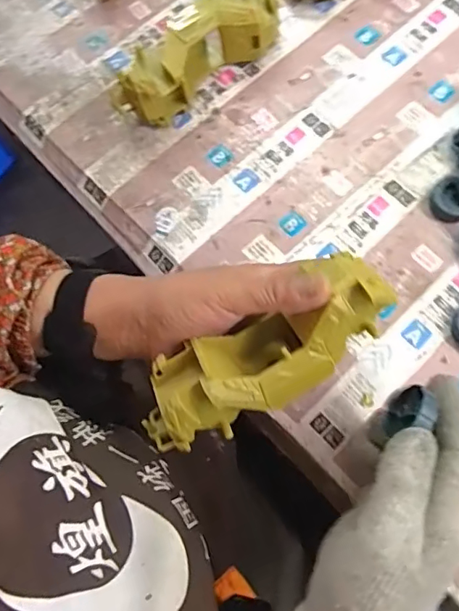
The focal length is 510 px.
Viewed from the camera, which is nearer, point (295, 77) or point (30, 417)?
point (30, 417)

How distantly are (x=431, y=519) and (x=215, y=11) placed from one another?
0.436 meters

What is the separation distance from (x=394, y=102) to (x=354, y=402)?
10.98 inches

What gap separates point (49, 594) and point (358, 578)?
151 millimetres

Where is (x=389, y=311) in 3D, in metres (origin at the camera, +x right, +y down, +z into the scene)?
(0.131, 0.005, 0.407)

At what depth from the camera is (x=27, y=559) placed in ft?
0.832

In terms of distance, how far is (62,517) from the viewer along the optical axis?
28.2 centimetres

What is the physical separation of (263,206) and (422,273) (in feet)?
0.486

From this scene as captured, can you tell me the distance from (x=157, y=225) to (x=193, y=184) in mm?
49

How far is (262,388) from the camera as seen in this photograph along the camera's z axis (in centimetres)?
31.1

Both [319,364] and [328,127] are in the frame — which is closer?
[319,364]

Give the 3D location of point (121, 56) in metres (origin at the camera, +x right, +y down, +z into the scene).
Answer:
(-0.106, -0.250, 0.533)

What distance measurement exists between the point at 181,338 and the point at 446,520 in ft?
0.617

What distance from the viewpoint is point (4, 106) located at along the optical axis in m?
0.541

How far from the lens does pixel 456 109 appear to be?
0.452m

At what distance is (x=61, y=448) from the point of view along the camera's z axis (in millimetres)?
304

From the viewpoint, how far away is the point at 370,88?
1.561ft

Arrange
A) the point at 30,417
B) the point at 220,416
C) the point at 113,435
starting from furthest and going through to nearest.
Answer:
the point at 113,435
the point at 220,416
the point at 30,417

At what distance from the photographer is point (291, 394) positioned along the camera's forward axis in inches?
12.61

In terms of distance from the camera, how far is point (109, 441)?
360 millimetres

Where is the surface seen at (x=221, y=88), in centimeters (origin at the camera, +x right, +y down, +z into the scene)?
(-0.6, -20.8, 49.8)

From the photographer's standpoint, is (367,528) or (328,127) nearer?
(367,528)

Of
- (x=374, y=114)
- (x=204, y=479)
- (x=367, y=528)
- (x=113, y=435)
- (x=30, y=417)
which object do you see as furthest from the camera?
(x=374, y=114)
